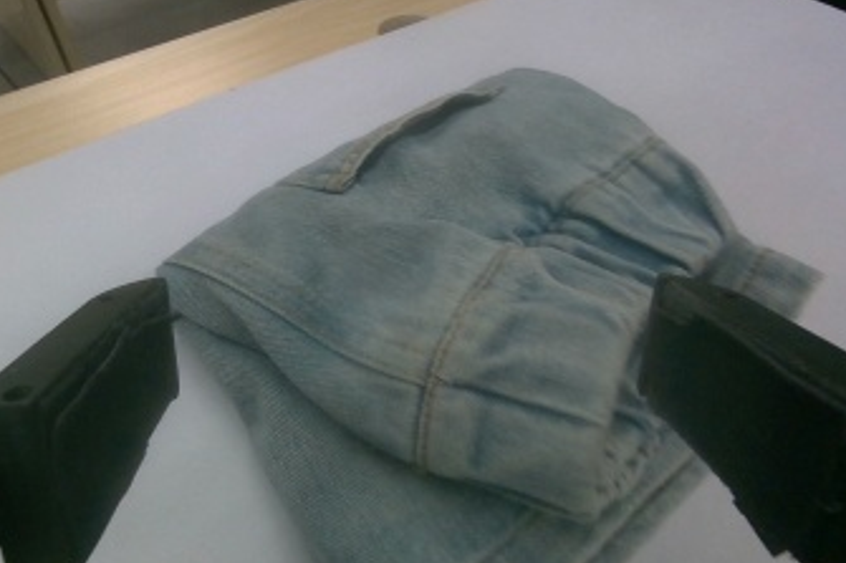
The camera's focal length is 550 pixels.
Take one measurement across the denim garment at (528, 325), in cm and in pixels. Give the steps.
Real size ~ 17.2 cm
Endpoints: (271, 476), (722, 212)
Size in pixels = sqrt((722 - 271)**2 + (476 - 212)**2) = 523 px
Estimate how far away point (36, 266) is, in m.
0.223
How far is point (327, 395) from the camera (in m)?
0.159
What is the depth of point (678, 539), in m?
0.169
